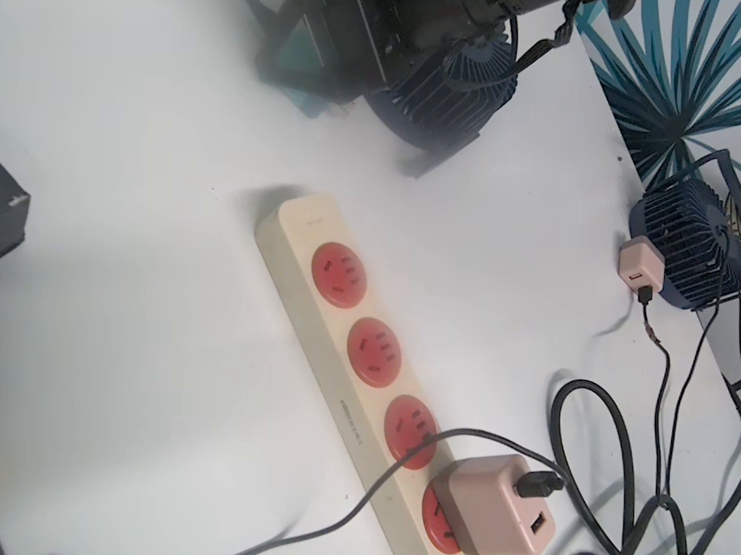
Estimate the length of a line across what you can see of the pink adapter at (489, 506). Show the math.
True size ≈ 5.2 cm
Endpoints: (441, 506), (548, 506)
Size in pixels = 548 - 441 = 107 px
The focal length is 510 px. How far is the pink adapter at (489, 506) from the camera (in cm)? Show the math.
Depth = focal length * true size / size in pixels = 510 * 5.2 / 107 = 24.8 cm
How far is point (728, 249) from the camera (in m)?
0.552
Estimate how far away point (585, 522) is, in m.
0.377
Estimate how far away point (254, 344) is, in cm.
27.6
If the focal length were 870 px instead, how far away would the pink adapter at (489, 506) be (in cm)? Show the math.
Depth = focal length * true size / size in pixels = 870 * 5.2 / 107 = 42.3 cm
